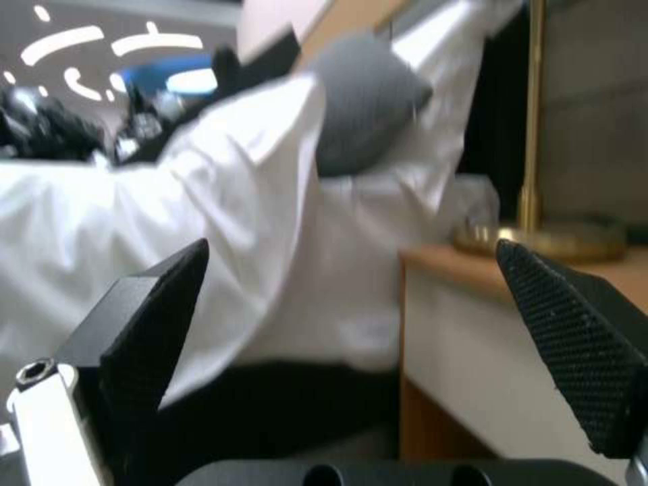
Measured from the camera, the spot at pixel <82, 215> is 33 cm away.
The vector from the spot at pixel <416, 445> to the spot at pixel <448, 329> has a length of 21 cm.
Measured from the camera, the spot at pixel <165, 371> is 9 cm away.
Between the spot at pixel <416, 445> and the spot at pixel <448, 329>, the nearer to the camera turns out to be the spot at pixel <448, 329>.
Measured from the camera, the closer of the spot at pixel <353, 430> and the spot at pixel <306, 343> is the spot at pixel <306, 343>.
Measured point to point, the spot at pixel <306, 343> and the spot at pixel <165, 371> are 38 cm apart.
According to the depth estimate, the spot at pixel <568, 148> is 54 cm from the camera.
